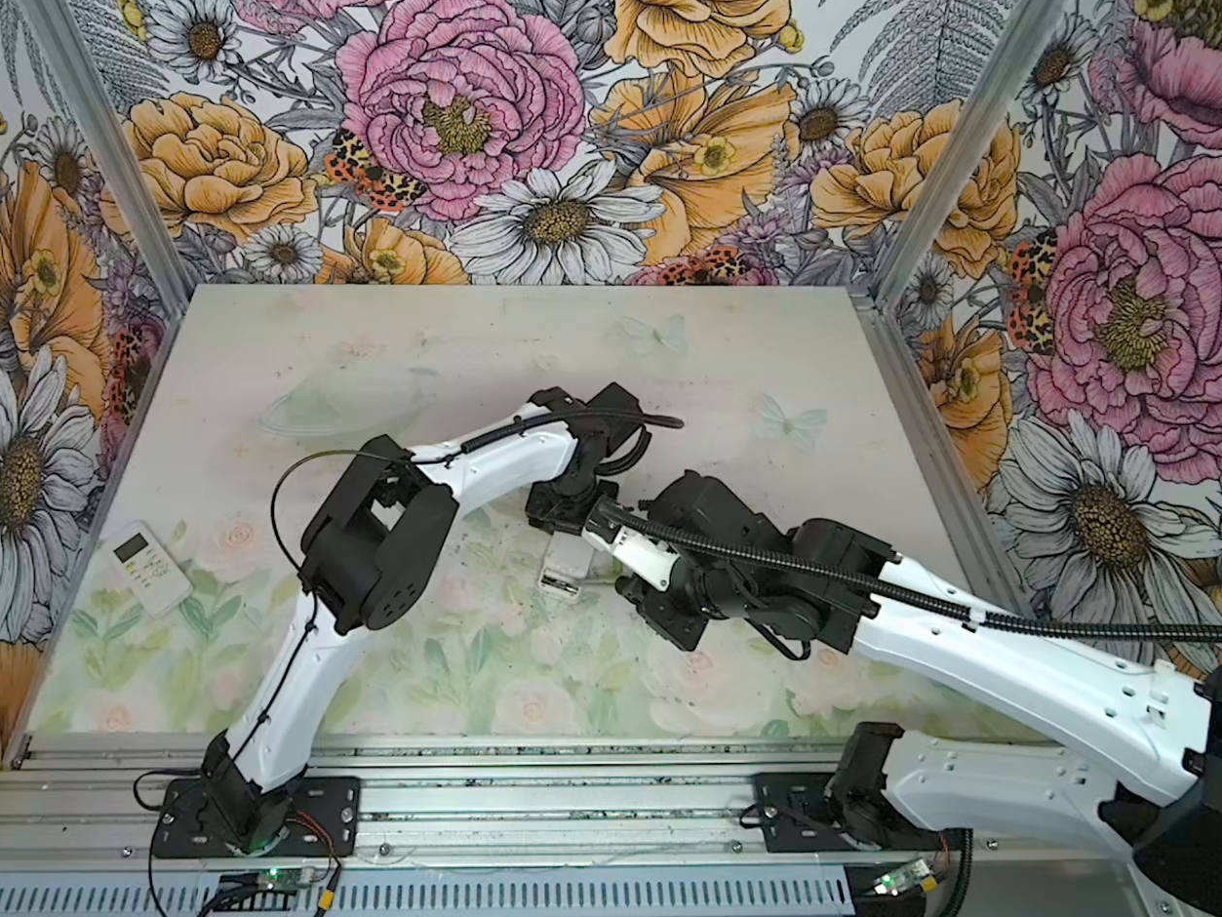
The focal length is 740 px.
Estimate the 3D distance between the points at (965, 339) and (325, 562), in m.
0.970
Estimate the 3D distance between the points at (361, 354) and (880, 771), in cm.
83.7
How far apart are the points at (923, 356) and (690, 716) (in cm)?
71.5
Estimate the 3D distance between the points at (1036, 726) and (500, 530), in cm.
60.4
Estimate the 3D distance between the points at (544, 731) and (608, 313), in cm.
65.3
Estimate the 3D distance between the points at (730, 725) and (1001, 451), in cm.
53.9
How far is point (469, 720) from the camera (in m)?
0.821
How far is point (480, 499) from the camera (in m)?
0.624
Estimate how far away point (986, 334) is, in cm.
103.4
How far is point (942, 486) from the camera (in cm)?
102.9
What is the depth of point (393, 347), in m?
1.165
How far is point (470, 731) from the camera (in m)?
0.811
